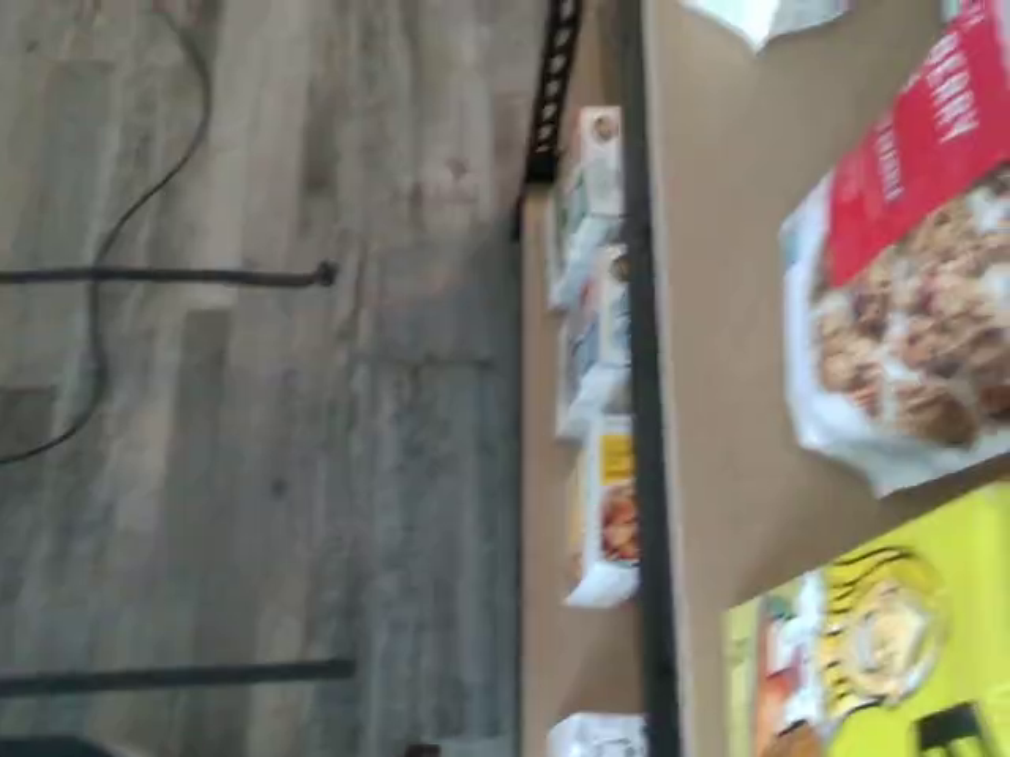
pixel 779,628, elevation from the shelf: 4.9 centimetres
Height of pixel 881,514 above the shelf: 0.0 centimetres
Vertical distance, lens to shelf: 32.5 centimetres
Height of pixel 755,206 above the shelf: 0.0 centimetres
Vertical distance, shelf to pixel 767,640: 4.0 centimetres
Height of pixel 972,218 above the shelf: 10.4 centimetres
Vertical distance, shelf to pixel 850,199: 5.7 centimetres
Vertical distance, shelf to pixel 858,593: 9.6 centimetres
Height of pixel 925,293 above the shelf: 8.1 centimetres
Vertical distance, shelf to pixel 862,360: 4.8 centimetres
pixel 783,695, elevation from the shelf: 5.3 centimetres
